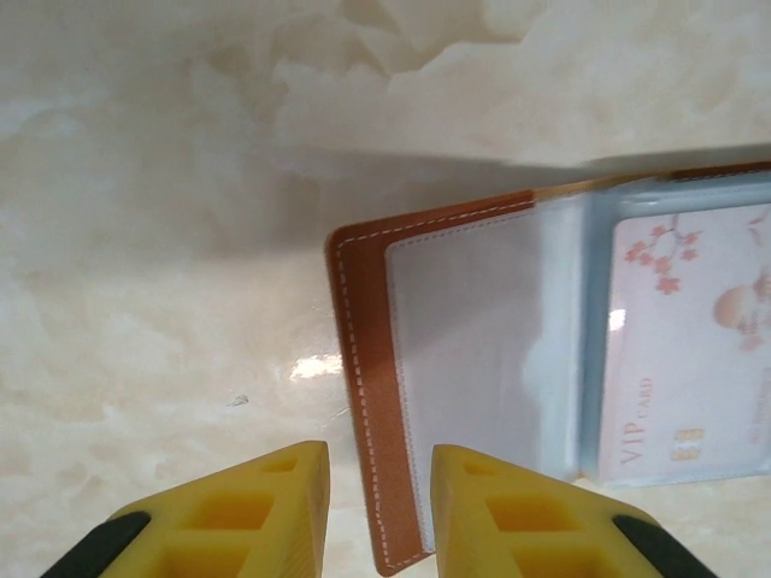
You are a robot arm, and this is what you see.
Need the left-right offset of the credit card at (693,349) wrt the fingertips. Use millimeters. 91 mm right
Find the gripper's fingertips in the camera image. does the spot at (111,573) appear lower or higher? Lower
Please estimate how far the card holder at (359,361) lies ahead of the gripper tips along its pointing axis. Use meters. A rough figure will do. About 0.05 m
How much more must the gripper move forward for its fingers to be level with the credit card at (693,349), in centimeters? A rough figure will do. About 5 cm
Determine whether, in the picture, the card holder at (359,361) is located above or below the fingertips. Above
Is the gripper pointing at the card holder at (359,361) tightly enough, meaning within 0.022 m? Yep
